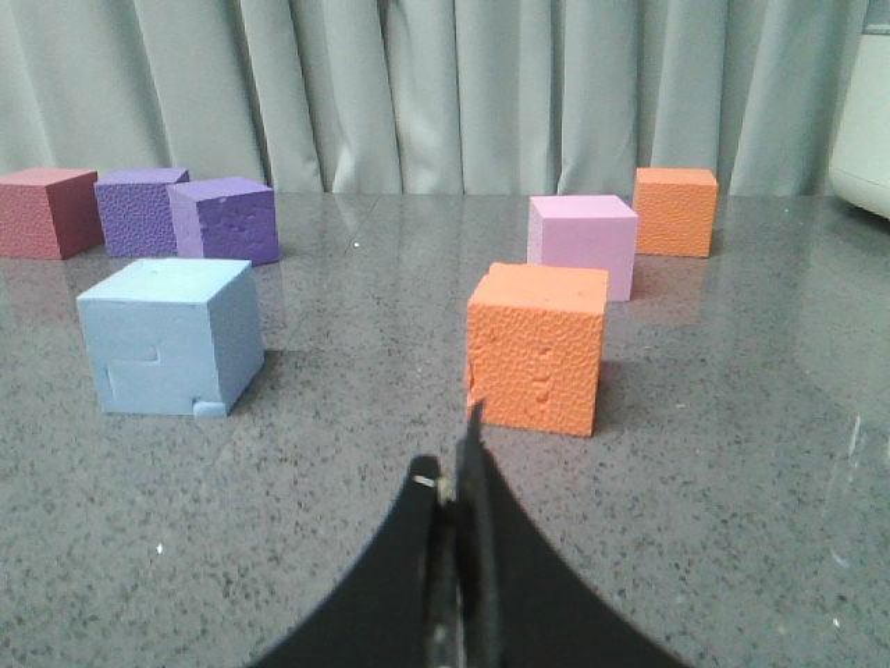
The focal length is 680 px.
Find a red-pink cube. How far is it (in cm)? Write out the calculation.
Position in the image: (47, 202)
Endpoints: (51, 169), (51, 258)
Size in pixels = 258 - 169 = 89 px
Real size ≈ 7.6 cm
Distance from the camera = focal length * real size / size in pixels = 680 * 7.6 / 89 = 58.1 cm
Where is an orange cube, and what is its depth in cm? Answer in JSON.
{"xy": [536, 316], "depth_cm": 29.5}
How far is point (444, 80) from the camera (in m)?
0.726
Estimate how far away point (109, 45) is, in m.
0.732
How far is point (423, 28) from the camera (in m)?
0.710
